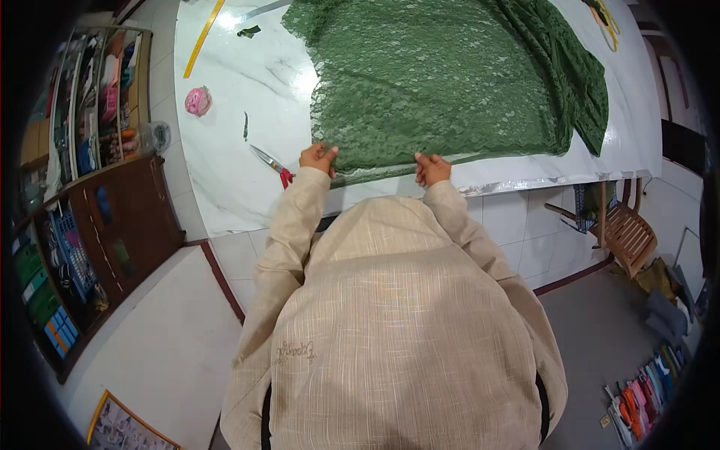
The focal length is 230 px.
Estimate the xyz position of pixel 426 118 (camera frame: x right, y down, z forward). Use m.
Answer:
(0.141, -0.248, 0.480)

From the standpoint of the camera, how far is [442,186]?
0.429m

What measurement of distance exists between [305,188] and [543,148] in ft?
2.104

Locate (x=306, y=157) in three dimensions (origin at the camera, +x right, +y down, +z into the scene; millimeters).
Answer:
(-118, -136, 436)

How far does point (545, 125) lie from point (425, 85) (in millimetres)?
380

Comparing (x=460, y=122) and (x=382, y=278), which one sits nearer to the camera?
(x=382, y=278)

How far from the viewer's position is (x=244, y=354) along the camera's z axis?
0.199 metres

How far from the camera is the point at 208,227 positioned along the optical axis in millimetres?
600

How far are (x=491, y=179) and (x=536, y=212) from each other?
1220mm

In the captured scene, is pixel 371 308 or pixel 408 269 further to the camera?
pixel 408 269

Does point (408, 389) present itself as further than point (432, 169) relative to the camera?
No

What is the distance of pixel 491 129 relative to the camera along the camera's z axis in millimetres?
482

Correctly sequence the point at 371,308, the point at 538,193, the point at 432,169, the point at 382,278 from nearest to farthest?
1. the point at 371,308
2. the point at 382,278
3. the point at 432,169
4. the point at 538,193

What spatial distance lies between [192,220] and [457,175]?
1.833m

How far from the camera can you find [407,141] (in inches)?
19.43

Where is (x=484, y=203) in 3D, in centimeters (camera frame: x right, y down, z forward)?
(75.3, -13.6, 132.6)

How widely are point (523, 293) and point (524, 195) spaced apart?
126.9 cm

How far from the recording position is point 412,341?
18.4cm

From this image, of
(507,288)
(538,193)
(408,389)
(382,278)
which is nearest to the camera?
(408,389)

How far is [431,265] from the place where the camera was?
0.231 m

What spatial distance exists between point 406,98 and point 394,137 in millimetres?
100

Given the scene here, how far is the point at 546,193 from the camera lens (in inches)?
49.24

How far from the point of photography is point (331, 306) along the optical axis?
0.204m
